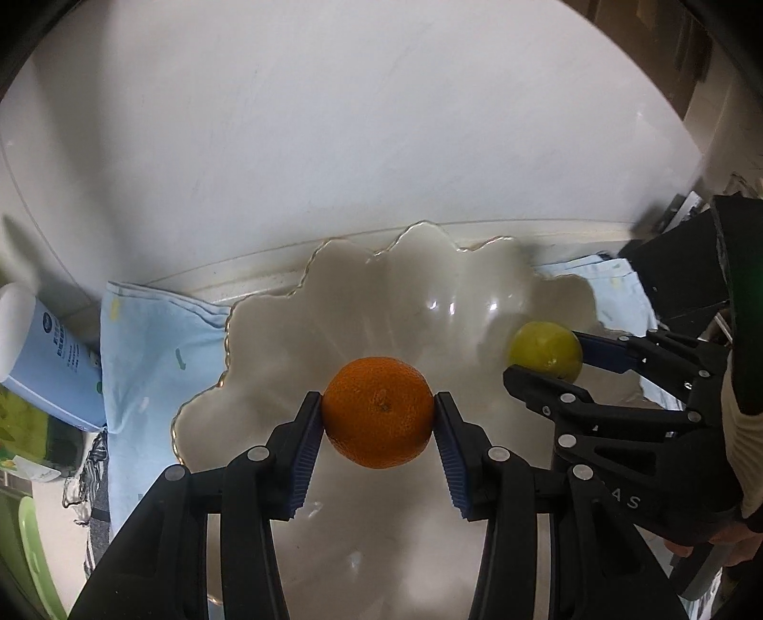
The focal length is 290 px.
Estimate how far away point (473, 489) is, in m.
0.064
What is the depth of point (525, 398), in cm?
12.9
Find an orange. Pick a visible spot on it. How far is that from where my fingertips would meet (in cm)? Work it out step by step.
Where the fingertips would meet: pixel (377, 400), depth ≈ 13.1 cm
Orange: pixel (379, 413), depth ≈ 10.0 cm
Forward = object depth - fingertip depth = 10.0 - 13.1 = -3.1 cm
Right of the fingertips ≈ 0.1 cm
Down from the fingertips ≈ -0.3 cm
Straight-line distance = sqrt(forward^2 + right^2 + down^2) = sqrt((-3.1)^2 + 0.1^2 + (-0.3)^2) = 3.1 cm
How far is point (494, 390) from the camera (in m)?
0.186
